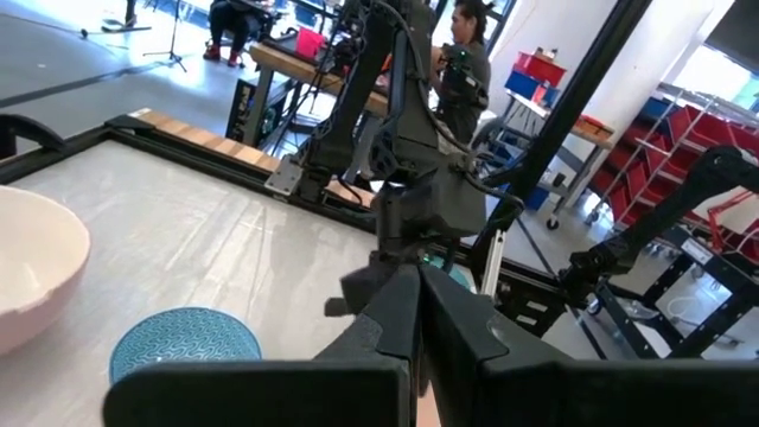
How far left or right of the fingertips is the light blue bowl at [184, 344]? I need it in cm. left: 19.7 cm
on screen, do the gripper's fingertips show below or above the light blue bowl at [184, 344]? above
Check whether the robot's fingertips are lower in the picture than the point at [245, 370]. no
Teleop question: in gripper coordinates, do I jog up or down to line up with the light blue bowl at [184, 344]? down
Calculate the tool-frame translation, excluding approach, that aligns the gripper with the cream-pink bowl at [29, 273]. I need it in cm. left: 34.3 cm, down: 11.5 cm
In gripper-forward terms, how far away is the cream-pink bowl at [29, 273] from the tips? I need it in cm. around 22.0 cm
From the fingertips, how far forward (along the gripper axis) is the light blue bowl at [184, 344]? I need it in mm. around 198 mm
